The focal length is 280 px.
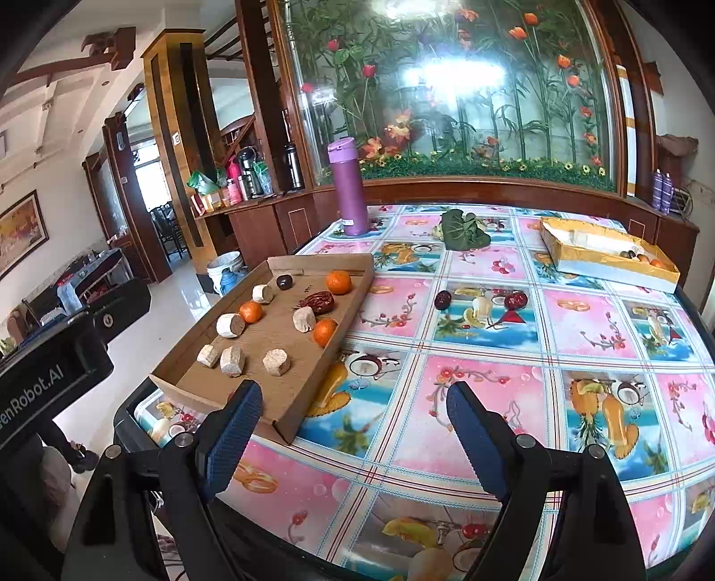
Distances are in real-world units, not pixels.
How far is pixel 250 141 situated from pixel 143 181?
313.9cm

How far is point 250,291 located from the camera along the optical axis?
442 mm

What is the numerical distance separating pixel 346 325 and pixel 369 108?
4.564 feet

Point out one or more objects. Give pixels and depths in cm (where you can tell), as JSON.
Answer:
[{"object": "purple bottle", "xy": [349, 187], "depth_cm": 55.6}, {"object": "tabletop", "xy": [447, 429]}]

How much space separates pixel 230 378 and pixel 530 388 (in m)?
0.316

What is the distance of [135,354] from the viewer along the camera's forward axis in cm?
171.2

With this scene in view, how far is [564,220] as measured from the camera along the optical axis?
0.434 m

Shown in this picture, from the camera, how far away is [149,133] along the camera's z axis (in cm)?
327.7

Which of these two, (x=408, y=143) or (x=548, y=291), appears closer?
(x=548, y=291)

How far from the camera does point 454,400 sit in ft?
0.340

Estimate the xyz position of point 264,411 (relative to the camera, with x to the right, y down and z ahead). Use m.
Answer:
(-0.087, 0.100, 0.244)

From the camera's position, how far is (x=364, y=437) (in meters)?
0.210

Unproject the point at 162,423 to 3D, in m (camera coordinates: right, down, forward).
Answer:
(-0.217, 0.131, 0.237)

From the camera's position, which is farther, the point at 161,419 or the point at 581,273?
the point at 581,273

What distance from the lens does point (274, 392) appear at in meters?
0.263

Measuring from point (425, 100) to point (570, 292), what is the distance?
1.275 metres

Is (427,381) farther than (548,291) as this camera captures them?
No

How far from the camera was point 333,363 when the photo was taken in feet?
0.953
